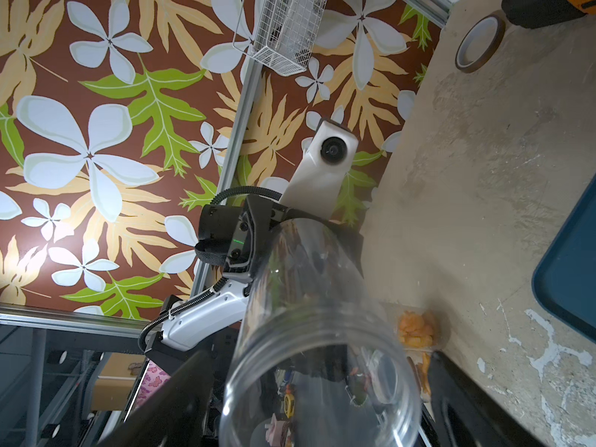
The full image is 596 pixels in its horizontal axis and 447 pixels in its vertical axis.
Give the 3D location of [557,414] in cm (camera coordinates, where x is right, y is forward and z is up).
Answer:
(28.4, 25.2, -19.4)

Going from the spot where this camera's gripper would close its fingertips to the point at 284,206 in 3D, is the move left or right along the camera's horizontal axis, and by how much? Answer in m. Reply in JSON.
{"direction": "left", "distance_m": 0.020}

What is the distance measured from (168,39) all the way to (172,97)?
0.106 m

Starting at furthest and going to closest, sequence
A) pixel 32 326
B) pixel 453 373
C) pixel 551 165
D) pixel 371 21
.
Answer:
pixel 32 326 → pixel 371 21 → pixel 551 165 → pixel 453 373

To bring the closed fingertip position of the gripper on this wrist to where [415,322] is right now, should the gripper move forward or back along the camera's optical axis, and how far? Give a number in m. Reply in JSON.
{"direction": "forward", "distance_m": 0.293}

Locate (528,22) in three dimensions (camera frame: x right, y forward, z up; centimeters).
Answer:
(35.1, 35.2, 28.4)

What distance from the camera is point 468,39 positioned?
48.5cm

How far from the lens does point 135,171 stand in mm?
636

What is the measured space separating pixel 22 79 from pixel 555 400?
989 mm

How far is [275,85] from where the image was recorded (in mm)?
624

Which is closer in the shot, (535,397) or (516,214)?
(535,397)

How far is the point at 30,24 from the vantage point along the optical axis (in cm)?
52.0

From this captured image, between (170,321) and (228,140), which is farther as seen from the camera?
(228,140)

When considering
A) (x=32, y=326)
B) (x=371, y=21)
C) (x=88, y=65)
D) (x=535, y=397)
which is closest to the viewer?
(x=535, y=397)

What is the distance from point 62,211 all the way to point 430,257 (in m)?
0.833

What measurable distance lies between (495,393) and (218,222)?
1.339 ft

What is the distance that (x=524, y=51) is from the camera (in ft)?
1.237

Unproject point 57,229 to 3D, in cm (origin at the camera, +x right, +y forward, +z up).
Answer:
(-57.3, 65.1, -1.3)

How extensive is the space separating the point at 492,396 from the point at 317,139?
387 millimetres

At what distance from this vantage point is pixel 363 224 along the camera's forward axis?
0.733 meters

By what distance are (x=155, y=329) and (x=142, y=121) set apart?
0.432m

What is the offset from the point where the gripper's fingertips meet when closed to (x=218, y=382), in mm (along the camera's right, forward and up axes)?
(-141, 344, -201)

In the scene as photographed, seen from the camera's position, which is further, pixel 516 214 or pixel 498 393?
pixel 516 214

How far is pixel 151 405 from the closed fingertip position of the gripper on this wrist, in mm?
53

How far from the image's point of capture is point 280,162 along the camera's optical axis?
2.262 feet

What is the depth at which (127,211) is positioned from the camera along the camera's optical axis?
0.664 meters

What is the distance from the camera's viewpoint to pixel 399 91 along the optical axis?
680mm
